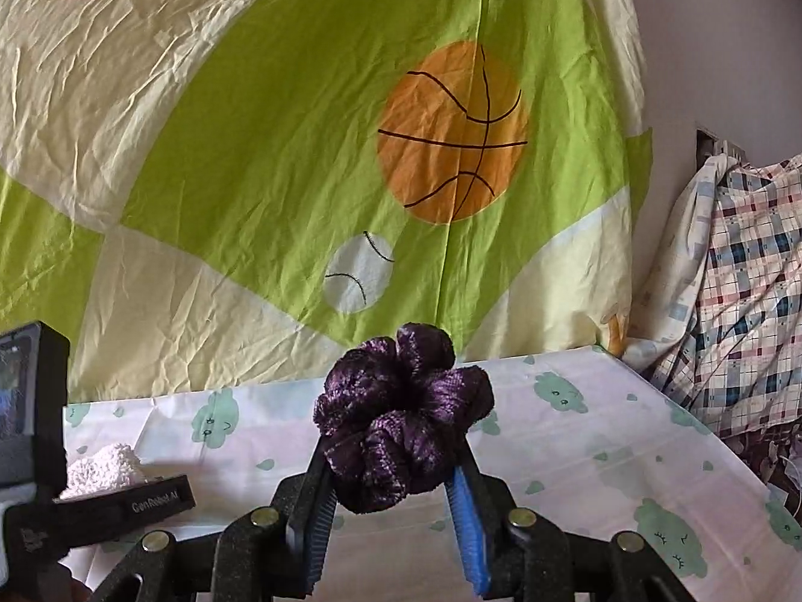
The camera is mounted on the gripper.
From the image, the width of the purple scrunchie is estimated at 5.4 centimeters.
